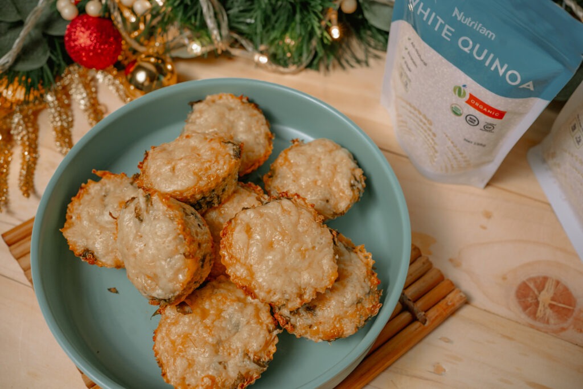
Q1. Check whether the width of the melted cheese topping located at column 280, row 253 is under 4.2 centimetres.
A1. No.

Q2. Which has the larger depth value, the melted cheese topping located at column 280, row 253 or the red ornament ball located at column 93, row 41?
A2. The red ornament ball.

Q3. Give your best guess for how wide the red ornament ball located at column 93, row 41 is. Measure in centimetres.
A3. 3.9 centimetres.

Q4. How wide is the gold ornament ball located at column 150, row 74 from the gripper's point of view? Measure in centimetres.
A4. 3.4 centimetres.

